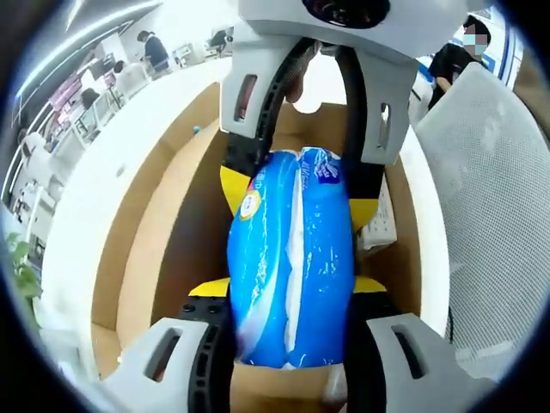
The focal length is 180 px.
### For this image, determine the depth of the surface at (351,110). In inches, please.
3.3 in

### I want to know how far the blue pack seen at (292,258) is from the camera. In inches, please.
3.3 in

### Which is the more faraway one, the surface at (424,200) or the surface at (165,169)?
The surface at (165,169)

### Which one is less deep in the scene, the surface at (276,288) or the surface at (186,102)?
The surface at (276,288)

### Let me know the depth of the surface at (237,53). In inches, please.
2.6 in

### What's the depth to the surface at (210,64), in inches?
23.7 in

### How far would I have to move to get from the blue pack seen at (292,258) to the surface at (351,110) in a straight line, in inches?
3.2 in

